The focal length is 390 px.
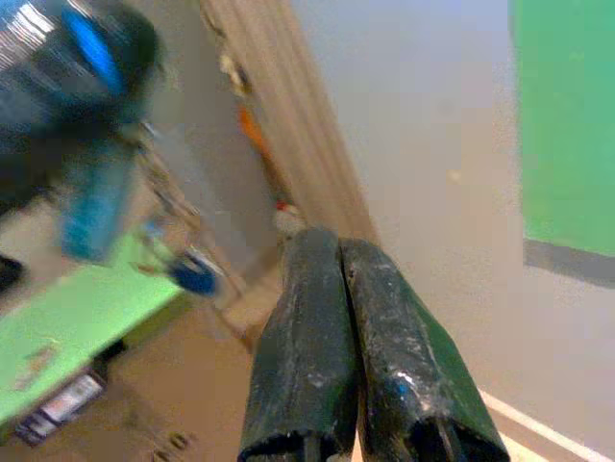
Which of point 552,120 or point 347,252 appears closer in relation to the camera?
point 347,252

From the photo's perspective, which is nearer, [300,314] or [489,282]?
[300,314]

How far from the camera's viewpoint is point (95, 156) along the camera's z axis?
0.336ft

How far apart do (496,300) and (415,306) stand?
1.864 ft

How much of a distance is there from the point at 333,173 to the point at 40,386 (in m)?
0.678

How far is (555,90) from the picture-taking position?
30.1 centimetres

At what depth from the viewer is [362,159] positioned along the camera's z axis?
0.571 metres

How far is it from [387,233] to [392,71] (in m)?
0.299

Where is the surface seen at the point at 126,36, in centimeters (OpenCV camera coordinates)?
(-4.4, -4.6, 9.4)

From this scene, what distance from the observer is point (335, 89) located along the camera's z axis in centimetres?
51.8

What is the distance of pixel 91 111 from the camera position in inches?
3.65

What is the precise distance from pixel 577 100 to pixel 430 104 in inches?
5.61

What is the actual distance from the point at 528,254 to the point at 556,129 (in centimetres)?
18.3

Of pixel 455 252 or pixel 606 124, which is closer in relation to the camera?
pixel 606 124

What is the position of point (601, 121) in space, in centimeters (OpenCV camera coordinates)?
(22.5, -7.9, 29.1)

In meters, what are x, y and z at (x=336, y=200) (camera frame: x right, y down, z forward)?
(0.075, -0.061, 0.927)

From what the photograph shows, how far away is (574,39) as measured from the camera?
10.66 inches

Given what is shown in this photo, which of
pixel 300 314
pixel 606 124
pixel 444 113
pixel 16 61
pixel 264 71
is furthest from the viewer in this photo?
pixel 264 71

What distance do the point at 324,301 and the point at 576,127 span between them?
0.334 metres

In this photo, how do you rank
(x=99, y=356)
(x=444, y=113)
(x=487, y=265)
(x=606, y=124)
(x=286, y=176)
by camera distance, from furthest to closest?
(x=286, y=176) > (x=99, y=356) > (x=487, y=265) > (x=444, y=113) > (x=606, y=124)

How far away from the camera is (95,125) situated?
96mm

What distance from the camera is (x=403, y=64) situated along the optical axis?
15.97 inches

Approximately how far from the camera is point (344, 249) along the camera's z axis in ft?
0.280
